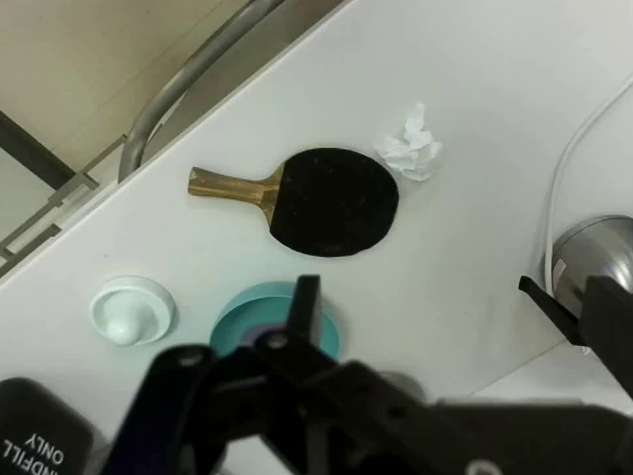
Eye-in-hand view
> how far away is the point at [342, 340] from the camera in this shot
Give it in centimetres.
75.5 cm.
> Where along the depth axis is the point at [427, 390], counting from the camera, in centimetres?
83.5 cm.
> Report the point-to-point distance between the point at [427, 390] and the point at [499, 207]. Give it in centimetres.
36.5 cm.
